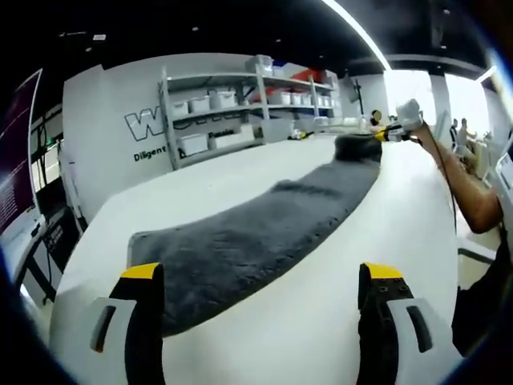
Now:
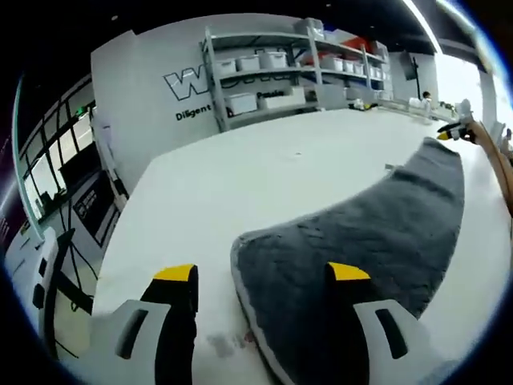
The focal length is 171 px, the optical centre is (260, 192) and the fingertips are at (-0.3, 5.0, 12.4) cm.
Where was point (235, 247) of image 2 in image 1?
[129, 245]
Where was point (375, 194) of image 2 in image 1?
[248, 204]
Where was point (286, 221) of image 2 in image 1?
[171, 226]
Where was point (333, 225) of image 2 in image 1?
[201, 226]
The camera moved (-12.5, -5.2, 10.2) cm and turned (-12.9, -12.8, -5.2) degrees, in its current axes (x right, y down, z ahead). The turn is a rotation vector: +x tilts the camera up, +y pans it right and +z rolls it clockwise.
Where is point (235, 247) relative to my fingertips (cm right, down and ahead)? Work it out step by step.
Same point in image 1: (129, 245)
Lens distortion: too large to triangulate
Depth ≈ 15.6 cm
Right of the camera ≈ -2.4 cm
Down from the camera ≈ 5.2 cm
Offset = (right, down, depth) - fingertips = (-2.4, 5.2, 15.6) - (-0.3, 5.0, 12.4) = (-2.1, 0.2, 3.2) cm
Between the fingers? no
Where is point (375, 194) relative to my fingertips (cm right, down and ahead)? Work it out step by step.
Same point in image 1: (248, 204)
Lens distortion: too large to triangulate
Depth ≈ 22.0 cm
Right of the camera ≈ 17.8 cm
Down from the camera ≈ 0.3 cm
Offset = (right, down, depth) - fingertips = (17.8, 0.3, 22.0) - (-0.3, 5.0, 12.4) = (18.1, -4.7, 9.6) cm
Between the fingers? no
